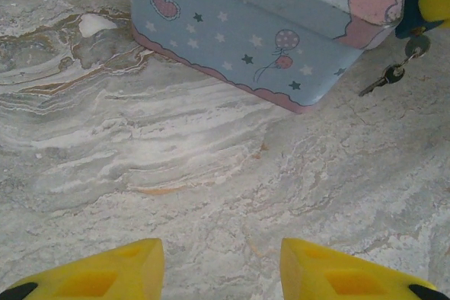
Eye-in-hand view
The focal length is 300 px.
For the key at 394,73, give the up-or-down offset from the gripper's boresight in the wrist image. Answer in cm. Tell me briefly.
A correction of 2.6 centimetres up.

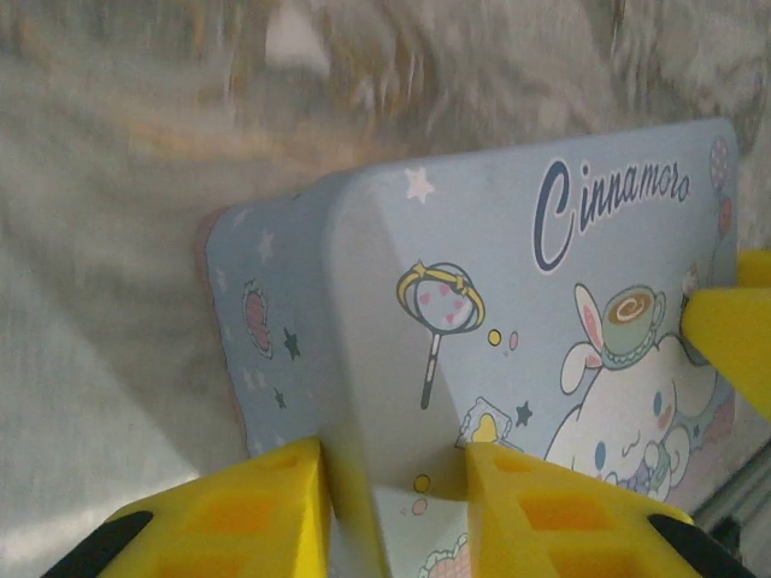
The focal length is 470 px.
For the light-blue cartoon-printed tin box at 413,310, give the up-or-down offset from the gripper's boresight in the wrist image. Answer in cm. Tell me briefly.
A correction of 3.3 centimetres up.

